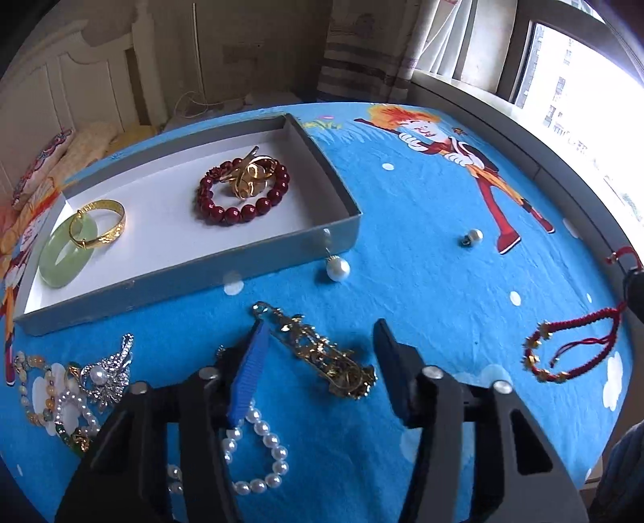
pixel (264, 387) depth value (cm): 11
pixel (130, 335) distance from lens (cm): 11
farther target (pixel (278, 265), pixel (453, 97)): pixel (453, 97)
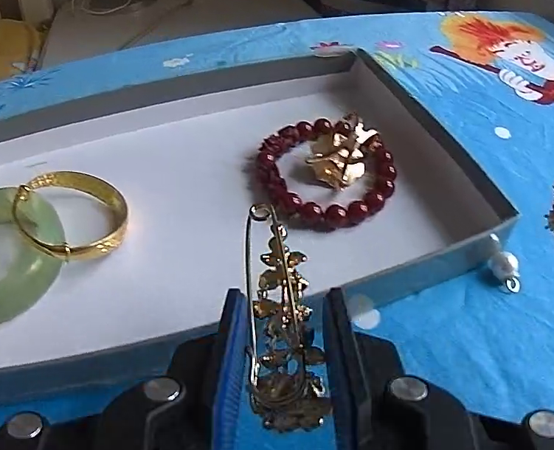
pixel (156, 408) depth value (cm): 7
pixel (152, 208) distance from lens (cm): 23
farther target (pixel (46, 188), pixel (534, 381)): pixel (46, 188)
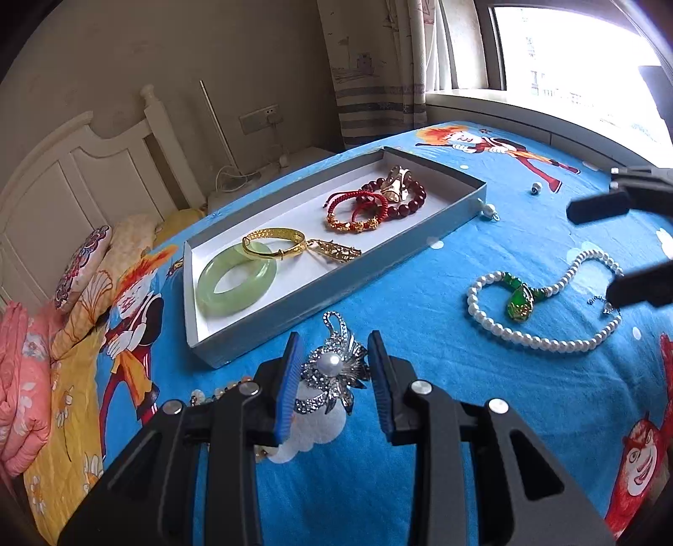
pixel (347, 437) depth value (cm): 12
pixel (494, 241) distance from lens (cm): 20
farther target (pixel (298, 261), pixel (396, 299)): pixel (298, 261)
